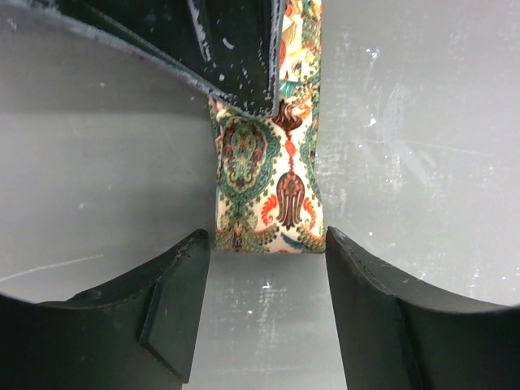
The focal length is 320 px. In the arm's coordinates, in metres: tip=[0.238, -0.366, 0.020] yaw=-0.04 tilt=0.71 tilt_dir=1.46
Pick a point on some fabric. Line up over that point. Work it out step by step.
Fabric: pixel (270, 209)
Going straight down, the gripper lands at: (266, 236)
Offset right in the image ~ 0.000 m
Offset up in the image ~ 0.018 m
Image right, in the arm's axes = (cos(yaw), sin(yaw)) = (cos(-0.04), sin(-0.04)) = (0.999, -0.040)
Image up, in the arm's axes = (-sin(yaw), cos(yaw)) = (0.040, 0.999)
Move = offset right * image right + offset up * image up = 0.000 * (0.999, -0.040) + 0.018 * (0.040, 0.999) = (0.001, 0.018) m
New position = tip + move = (0.238, -0.366) + (0.001, 0.018) = (0.239, -0.348) m
Length of the move = sqrt(0.001**2 + 0.018**2) = 0.018 m
Lined up before the move (within 0.02 m)? 0.018 < 0.02, so yes
